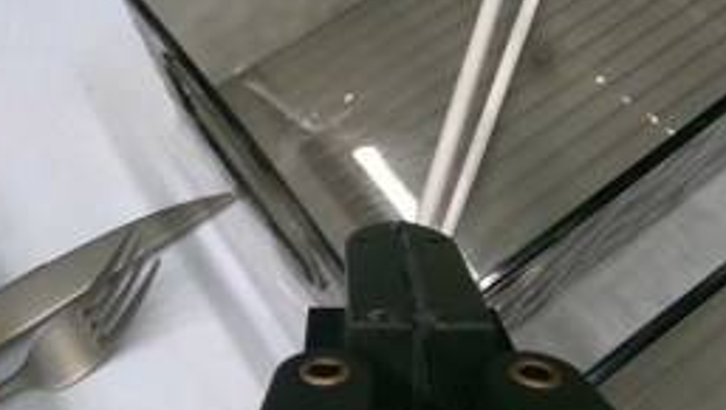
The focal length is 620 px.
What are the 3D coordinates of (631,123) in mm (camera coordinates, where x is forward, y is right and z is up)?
(233, 99, 30)

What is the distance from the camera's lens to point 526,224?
215mm

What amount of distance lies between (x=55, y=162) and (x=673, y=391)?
0.236 meters

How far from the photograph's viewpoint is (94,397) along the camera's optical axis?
19.5 cm

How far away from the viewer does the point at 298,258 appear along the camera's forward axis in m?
0.186

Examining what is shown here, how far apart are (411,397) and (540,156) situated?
166mm

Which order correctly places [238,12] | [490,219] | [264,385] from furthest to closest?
[238,12], [490,219], [264,385]

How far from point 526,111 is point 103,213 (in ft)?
0.544

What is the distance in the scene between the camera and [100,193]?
23.4cm

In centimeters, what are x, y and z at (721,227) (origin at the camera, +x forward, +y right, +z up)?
(21.0, 12.0, -0.8)

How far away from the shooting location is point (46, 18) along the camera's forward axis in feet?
0.935

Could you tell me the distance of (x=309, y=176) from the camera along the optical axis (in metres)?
0.230

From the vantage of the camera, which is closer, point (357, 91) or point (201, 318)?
point (201, 318)

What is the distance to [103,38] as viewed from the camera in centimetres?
27.5

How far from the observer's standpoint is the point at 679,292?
19.9 cm

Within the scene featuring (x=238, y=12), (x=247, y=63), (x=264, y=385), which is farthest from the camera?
(x=247, y=63)

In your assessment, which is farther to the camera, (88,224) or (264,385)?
(88,224)

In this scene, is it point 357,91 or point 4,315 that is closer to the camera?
point 4,315

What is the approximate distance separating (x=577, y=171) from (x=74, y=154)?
0.638 ft

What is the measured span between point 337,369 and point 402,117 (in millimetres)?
177

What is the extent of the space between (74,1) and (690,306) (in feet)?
0.941

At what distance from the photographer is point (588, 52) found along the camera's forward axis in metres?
0.251

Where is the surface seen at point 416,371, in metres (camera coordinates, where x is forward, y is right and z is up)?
(0.078, 0.007, -0.021)
